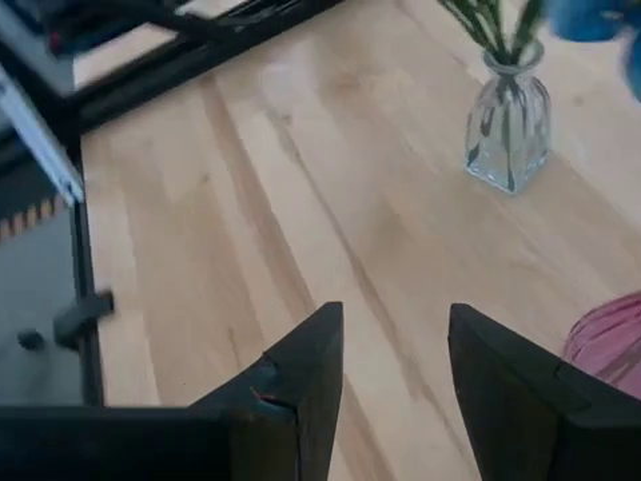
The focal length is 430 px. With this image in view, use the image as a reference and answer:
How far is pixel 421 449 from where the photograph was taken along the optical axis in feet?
0.871

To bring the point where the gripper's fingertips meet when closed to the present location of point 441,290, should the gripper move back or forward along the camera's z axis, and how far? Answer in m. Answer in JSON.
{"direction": "forward", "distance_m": 0.206}

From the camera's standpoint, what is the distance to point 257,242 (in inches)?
15.42

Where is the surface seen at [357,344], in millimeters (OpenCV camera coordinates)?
(28, 76, 314)

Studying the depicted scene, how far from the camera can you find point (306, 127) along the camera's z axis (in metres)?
0.448

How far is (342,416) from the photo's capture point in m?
0.292

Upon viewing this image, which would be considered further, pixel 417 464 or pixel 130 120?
pixel 130 120

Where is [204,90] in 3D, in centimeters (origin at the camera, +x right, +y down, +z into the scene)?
(-13.9, -18.3, 53.7)

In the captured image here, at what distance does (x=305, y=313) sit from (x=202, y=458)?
30.7 centimetres

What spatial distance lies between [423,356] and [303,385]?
0.250 m

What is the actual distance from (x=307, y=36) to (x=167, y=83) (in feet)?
0.605

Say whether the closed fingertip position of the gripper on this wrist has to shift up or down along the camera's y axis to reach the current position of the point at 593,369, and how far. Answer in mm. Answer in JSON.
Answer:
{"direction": "down", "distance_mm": 50}

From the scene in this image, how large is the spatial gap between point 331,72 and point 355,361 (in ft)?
1.066

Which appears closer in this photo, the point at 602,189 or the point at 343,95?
the point at 602,189

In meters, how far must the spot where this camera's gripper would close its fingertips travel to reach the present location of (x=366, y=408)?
0.205

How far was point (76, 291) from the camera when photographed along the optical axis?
431mm

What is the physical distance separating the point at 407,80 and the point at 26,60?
416 mm

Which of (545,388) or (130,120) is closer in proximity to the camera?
(545,388)

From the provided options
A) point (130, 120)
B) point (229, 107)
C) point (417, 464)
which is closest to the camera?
point (417, 464)

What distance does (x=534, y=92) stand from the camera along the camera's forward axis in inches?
10.82

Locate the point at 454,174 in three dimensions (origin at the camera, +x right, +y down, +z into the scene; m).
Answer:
(0.116, -0.057, 0.362)

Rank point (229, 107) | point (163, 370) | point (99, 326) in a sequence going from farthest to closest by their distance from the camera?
1. point (229, 107)
2. point (99, 326)
3. point (163, 370)

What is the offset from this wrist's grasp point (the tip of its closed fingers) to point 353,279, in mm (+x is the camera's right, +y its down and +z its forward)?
(7, 12, 234)

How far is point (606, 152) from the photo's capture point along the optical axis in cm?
32.7

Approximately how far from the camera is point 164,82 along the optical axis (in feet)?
1.813

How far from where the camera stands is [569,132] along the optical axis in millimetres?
347

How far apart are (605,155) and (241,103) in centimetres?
37.5
